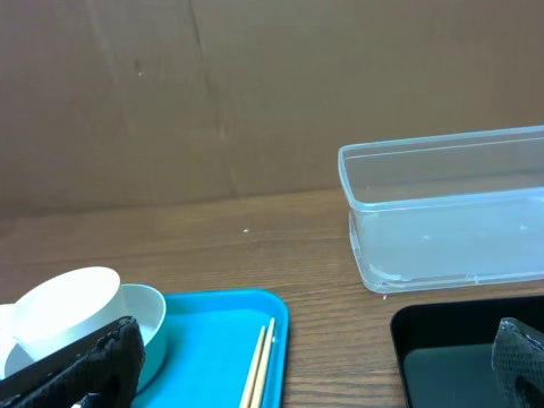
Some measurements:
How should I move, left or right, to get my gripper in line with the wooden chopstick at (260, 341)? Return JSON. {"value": "left"}
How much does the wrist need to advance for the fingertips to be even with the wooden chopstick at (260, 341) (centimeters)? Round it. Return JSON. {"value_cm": 18}
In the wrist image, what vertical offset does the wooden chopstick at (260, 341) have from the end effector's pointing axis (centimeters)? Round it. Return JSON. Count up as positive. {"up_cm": -18}
